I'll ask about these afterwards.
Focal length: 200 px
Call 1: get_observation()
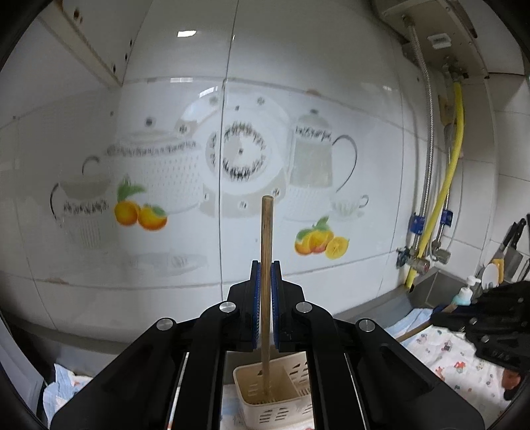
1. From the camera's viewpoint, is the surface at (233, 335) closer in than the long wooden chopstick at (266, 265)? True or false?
true
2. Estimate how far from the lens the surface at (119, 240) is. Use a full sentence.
In camera coordinates, the surface at (119, 240) has a depth of 19.2 centimetres.
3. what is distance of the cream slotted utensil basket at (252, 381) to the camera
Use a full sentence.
The camera is separated from the cream slotted utensil basket at (252, 381) by 19.6 centimetres.
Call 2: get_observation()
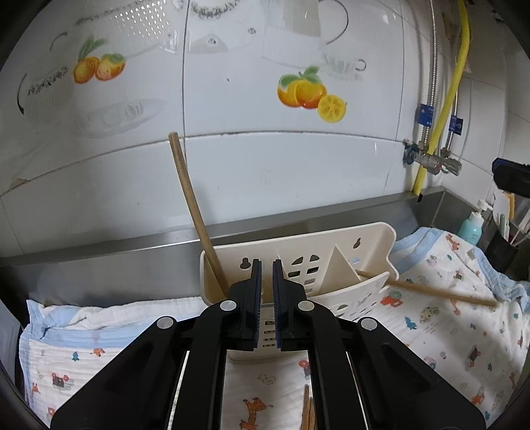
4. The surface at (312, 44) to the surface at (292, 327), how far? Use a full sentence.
Measured in 3D, the distance from the surface at (312, 44) to the surface at (292, 327) is 26.4 centimetres.
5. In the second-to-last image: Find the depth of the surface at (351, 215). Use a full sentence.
The scene depth at the surface at (351, 215) is 29.7 centimetres.
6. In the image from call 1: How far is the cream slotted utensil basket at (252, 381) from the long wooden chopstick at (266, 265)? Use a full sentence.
As the crow flies, the cream slotted utensil basket at (252, 381) to the long wooden chopstick at (266, 265) is 19.3 centimetres.
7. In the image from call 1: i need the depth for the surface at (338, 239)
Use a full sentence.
Seen from the camera, the surface at (338, 239) lies at a depth of 29.9 centimetres.
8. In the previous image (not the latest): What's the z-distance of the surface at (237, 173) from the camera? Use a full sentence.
The camera sees the surface at (237, 173) at a depth of 22.5 centimetres.
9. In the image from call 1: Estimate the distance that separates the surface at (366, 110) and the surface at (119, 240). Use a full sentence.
The distance separating the surface at (366, 110) and the surface at (119, 240) is roughly 39.3 centimetres.
